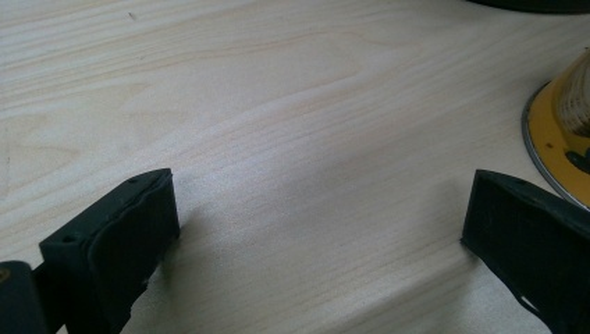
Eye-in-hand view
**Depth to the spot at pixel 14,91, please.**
Close to 132 mm.

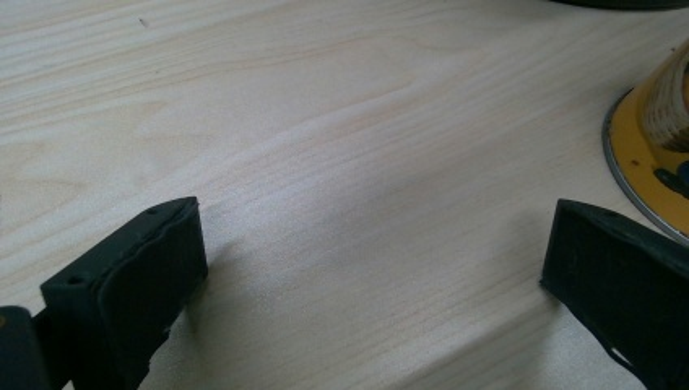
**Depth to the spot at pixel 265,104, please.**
Close to 133 mm.

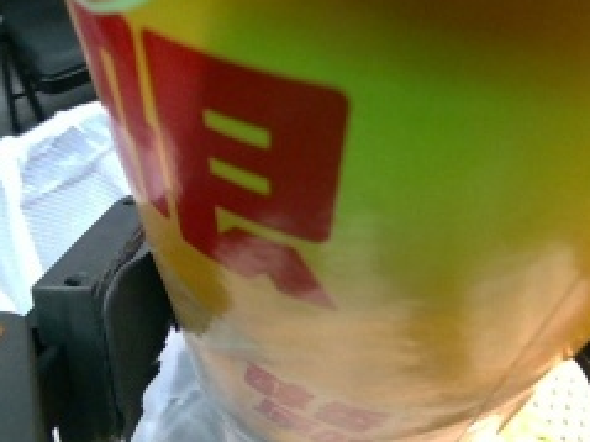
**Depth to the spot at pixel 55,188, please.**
Close to 289 mm.

